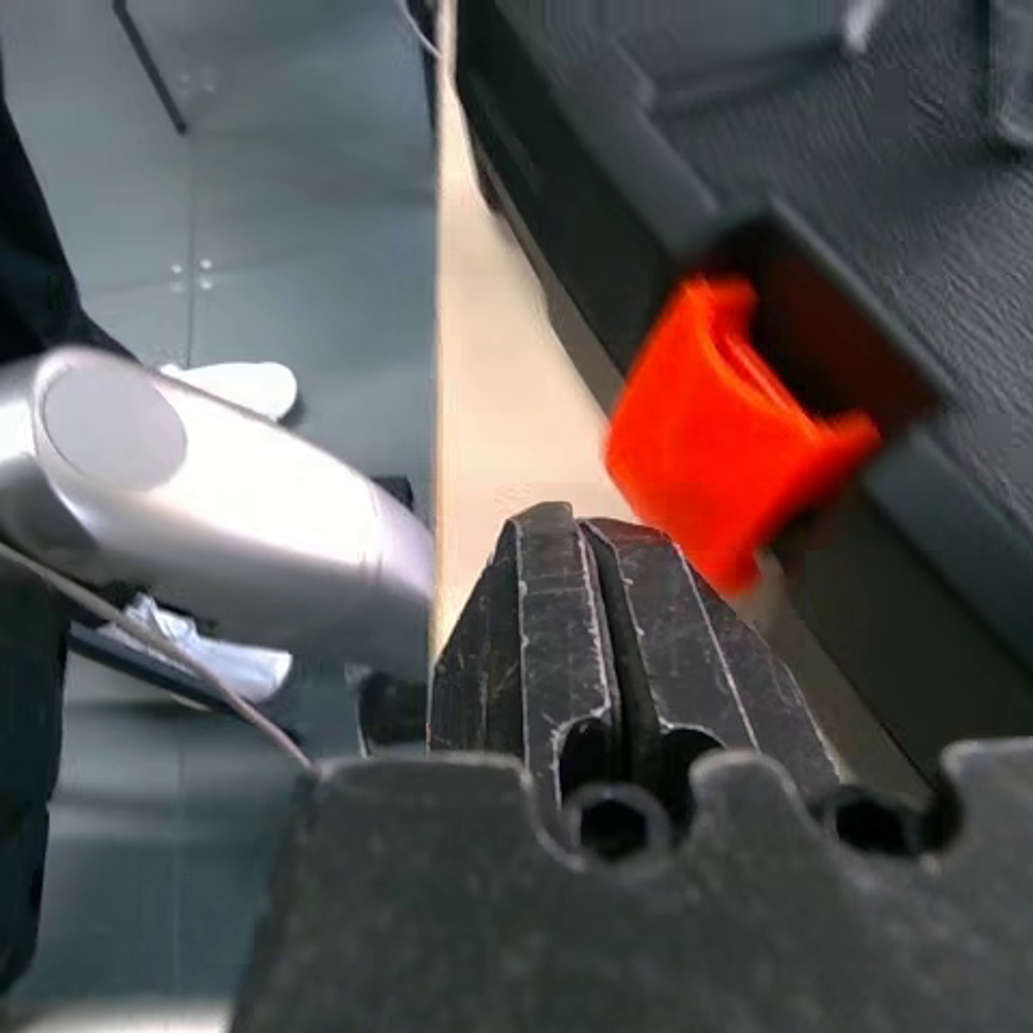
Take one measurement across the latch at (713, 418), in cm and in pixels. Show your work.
True size ≈ 3.0 cm
Edges: (642, 351), (806, 507)
Size in pixels = sqrt((806 - 642)^2 + (507 - 351)^2) = 226 px
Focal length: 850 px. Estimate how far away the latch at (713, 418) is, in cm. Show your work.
Depth = focal length * true size / size in pixels = 850 * 3.0 / 226 = 11.3 cm
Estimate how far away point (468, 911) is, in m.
0.044
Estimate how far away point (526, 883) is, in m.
0.045
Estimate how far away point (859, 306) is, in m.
0.101
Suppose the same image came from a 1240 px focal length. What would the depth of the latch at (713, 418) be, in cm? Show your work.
Depth = focal length * true size / size in pixels = 1240 * 3.0 / 226 = 16.5 cm
